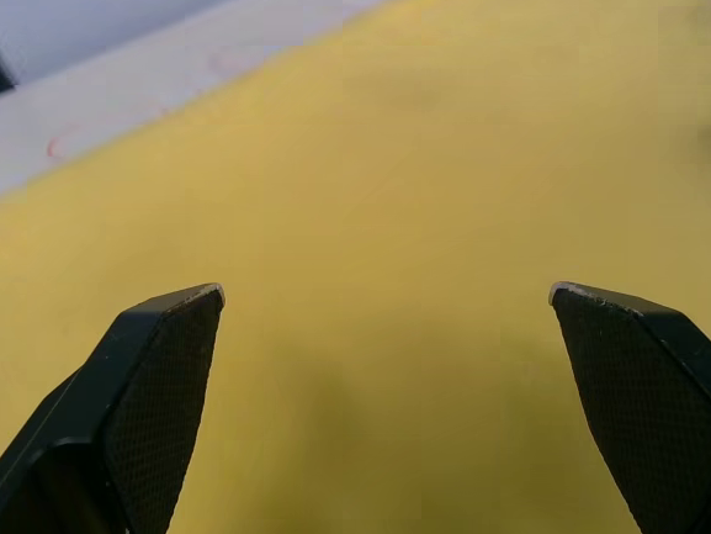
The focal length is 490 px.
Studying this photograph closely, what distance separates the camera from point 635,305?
0.256 feet

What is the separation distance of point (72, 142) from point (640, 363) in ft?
1.13

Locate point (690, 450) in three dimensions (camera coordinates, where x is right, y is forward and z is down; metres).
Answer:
(0.043, 0.062, 0.023)

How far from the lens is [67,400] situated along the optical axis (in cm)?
5.9

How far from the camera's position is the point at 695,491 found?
2.45 inches

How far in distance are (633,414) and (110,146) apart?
0.31 metres

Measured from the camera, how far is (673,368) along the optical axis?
2.57 inches

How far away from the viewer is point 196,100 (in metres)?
0.33

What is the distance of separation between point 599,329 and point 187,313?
7.0 cm

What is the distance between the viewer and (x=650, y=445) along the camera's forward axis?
71 millimetres

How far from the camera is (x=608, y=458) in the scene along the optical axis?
8.3 centimetres

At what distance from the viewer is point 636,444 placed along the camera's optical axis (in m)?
0.07

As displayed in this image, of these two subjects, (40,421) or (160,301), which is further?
(160,301)

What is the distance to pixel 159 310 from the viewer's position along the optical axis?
0.244 ft

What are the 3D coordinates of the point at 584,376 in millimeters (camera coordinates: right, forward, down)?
(43, 92, 21)

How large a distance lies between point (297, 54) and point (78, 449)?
35.2 centimetres

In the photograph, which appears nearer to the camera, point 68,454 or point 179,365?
point 68,454

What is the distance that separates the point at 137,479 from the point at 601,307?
0.250 ft

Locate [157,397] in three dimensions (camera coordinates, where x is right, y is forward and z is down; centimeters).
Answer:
(-2.8, 6.8, 1.8)
